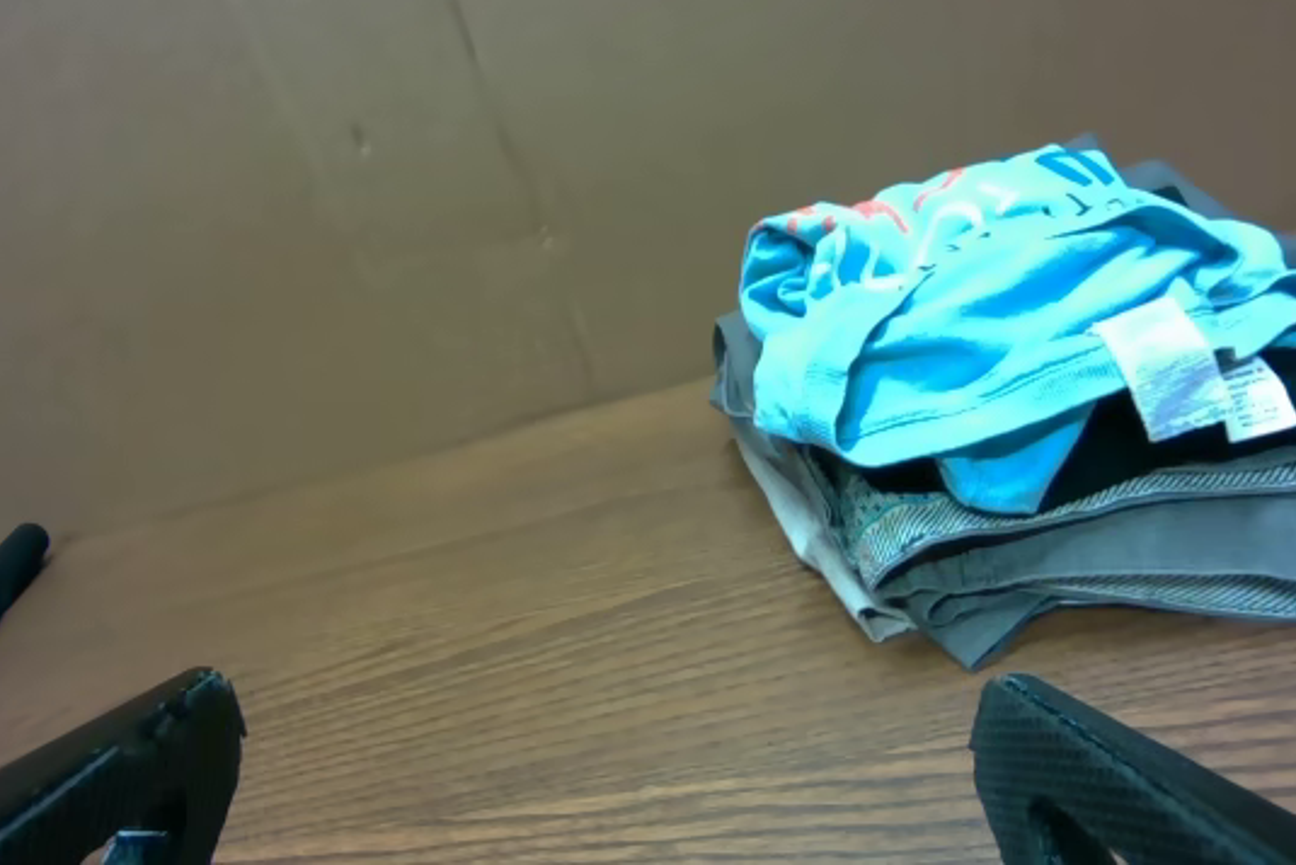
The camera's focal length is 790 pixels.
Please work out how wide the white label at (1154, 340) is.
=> Something like 3 centimeters.
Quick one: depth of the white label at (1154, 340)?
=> Depth: 26 centimeters.
